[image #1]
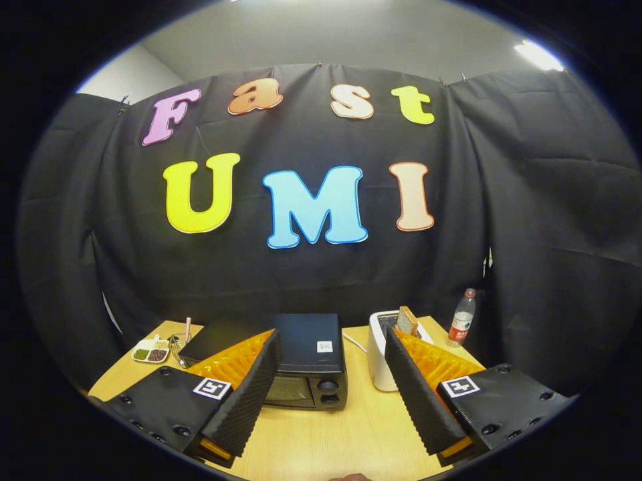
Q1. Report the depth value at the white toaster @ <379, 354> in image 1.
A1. It's roughly 42.2cm from the lens.

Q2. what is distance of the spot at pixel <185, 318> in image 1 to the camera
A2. It's 78.3cm away.

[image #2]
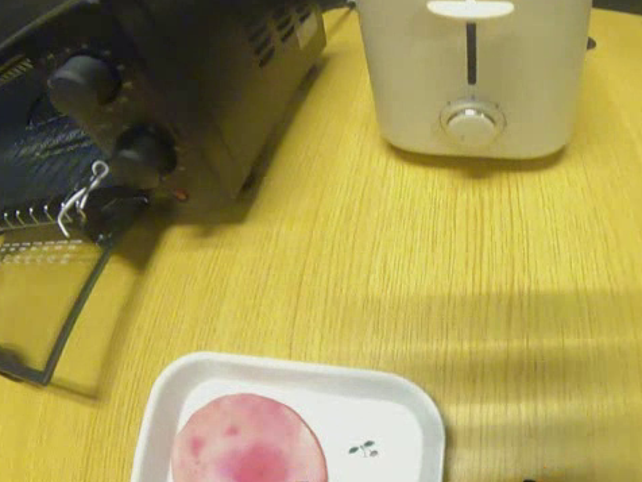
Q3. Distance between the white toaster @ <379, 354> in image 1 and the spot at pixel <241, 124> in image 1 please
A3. That's roughly 106.2cm.

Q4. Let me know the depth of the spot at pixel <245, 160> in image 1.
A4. Around 77.2cm.

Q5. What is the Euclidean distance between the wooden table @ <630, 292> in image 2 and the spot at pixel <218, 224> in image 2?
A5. Straight line: 26.9cm.

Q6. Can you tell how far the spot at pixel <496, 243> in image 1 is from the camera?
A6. The camera is 74.4cm from the spot at pixel <496, 243> in image 1.

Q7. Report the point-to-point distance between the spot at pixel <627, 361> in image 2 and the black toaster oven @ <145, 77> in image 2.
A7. Somewhere around 28.8cm.

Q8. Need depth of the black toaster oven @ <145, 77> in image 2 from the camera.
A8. 19.7cm from the camera.

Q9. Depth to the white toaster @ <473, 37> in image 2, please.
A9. Estimated at 19.3cm.

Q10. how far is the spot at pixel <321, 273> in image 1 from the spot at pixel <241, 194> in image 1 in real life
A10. Estimated: 47.4cm.

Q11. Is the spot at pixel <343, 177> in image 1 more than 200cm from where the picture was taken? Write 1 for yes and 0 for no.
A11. 0

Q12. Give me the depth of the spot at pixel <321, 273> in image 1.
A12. Depth: 82.9cm.

